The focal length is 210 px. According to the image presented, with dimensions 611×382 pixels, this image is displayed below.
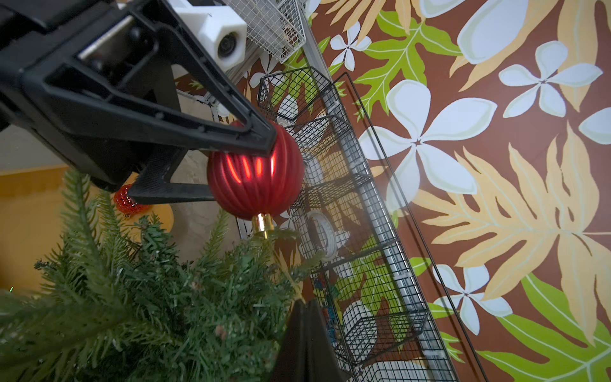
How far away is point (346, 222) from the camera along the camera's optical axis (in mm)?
469

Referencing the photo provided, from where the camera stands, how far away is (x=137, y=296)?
16.0cm

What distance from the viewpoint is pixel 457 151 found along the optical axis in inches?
14.03

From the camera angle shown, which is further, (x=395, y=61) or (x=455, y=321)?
(x=395, y=61)

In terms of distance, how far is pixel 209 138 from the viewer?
0.093 m

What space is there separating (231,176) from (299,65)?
1.800 feet

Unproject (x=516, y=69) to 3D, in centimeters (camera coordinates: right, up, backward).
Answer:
(31.5, 16.7, -31.8)

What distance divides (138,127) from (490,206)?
1.413ft

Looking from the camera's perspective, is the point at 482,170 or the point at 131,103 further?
the point at 482,170

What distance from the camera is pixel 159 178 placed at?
0.141 m

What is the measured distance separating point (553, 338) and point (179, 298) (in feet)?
1.501

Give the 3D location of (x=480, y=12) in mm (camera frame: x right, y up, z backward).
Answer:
(285, 268, -346)

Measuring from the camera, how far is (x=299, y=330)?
0.244 feet

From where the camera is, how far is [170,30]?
9.3cm

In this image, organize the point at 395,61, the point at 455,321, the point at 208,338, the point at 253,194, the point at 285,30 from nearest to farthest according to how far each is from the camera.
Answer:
the point at 253,194
the point at 208,338
the point at 455,321
the point at 395,61
the point at 285,30

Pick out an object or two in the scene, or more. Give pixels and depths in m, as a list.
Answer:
- ribbed red ornament (255, 178): 0.108 m

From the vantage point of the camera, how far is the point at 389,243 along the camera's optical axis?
38.4cm

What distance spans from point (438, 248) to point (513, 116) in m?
0.218
